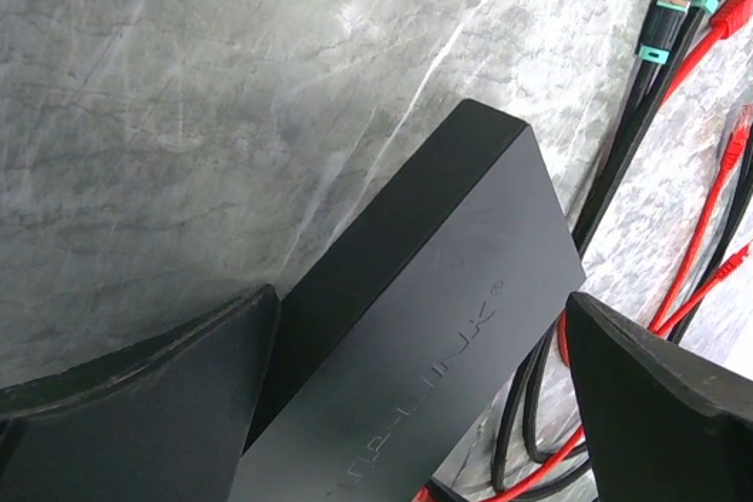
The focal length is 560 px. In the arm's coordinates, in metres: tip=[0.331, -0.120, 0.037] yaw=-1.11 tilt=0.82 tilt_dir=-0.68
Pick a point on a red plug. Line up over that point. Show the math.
Red plug: pixel (746, 2)
Spot straight below the gripper: (404, 293)
Gap right in the image ≈ 0.224 m
Gap up in the image ≈ 0.047 m
Image right, in the arm's axes = (cos(yaw), sin(yaw)) = (cos(-1.11), sin(-1.11)) = (0.445, -0.896)
Image up, in the arm's axes = (-sin(yaw), cos(yaw)) = (0.896, 0.445)
Move = gap right × image right + gap up × image up = 0.224 × (0.445, -0.896) + 0.047 × (0.896, 0.445) = (0.142, -0.180) m
Goal = tip + move = (0.331, -0.120) + (0.142, -0.180) = (0.473, -0.300) m
Length of the move = √(0.142² + (-0.180)²) = 0.229 m
Already lined up (within 0.02 m)? 0.229 ≥ 0.02, so no
